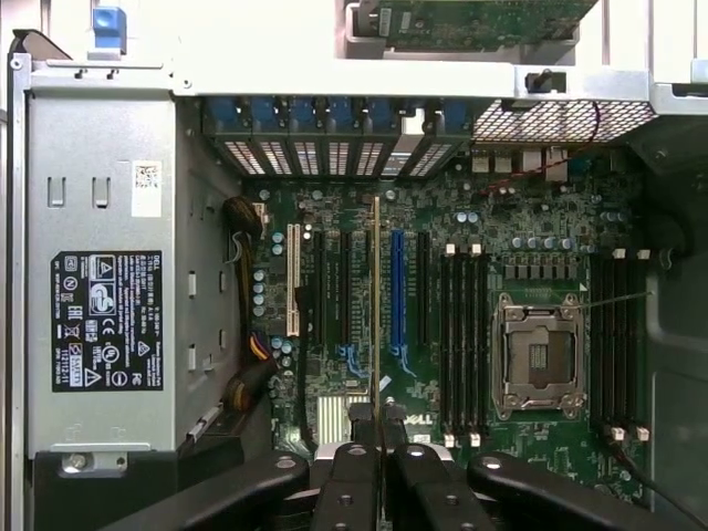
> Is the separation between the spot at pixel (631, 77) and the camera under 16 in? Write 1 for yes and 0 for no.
1
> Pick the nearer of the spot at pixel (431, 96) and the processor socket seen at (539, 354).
spot at pixel (431, 96)
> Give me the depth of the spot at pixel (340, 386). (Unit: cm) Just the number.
34.6
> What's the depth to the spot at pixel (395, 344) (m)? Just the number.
0.338
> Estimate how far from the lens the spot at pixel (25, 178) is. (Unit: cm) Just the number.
19.5
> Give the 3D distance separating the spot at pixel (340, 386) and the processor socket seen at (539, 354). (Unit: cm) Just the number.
16.3
